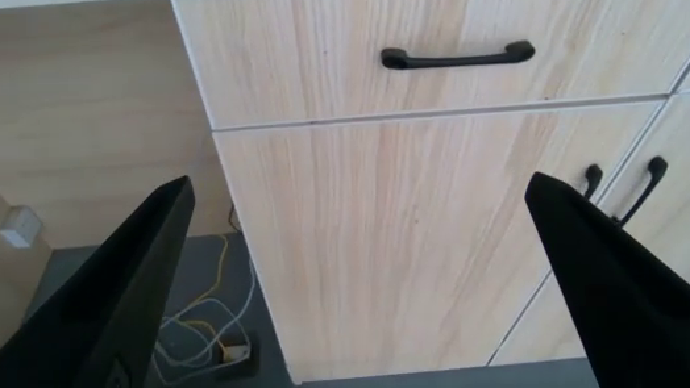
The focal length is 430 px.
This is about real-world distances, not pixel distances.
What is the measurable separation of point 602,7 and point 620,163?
0.741ft

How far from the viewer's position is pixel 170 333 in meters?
1.25

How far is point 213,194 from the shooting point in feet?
4.31

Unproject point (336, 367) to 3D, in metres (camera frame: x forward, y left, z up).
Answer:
(1.044, 0.023, -0.423)

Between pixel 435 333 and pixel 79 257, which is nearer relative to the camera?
pixel 435 333

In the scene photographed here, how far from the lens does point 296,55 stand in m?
0.41

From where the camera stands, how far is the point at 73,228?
4.463ft

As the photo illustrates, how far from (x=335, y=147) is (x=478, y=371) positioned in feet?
2.99

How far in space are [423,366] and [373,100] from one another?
0.84 m

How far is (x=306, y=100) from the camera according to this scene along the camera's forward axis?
44.8cm

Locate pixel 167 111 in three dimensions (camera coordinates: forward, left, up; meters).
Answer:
(1.072, 0.445, 0.207)

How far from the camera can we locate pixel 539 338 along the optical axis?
1002mm

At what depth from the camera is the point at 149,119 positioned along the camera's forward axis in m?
1.08

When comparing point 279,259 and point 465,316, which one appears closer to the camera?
point 279,259

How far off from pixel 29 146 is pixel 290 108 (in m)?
1.01

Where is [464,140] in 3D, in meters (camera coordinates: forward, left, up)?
(0.508, -0.136, 0.062)

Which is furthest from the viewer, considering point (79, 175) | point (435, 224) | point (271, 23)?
point (79, 175)

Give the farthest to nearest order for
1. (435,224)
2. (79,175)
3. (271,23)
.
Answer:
(79,175)
(435,224)
(271,23)

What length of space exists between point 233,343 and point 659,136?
43.74 inches

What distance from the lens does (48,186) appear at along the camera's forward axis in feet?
3.98

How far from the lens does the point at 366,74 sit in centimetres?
43.6

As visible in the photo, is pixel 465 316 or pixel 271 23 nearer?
pixel 271 23

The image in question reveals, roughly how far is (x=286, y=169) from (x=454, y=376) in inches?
35.00
